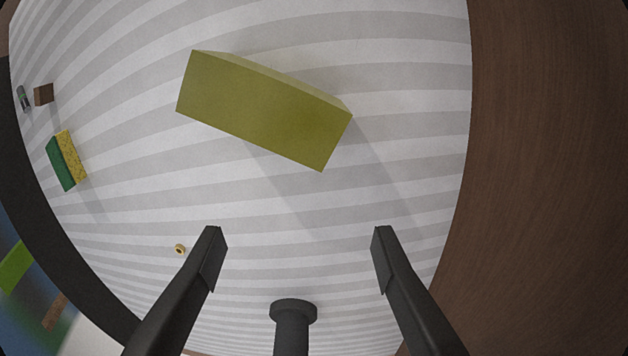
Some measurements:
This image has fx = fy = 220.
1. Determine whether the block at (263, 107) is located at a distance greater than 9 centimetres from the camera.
yes
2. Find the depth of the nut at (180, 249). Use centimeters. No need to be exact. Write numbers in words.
twenty-eight centimetres
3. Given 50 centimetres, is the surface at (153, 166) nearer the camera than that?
yes
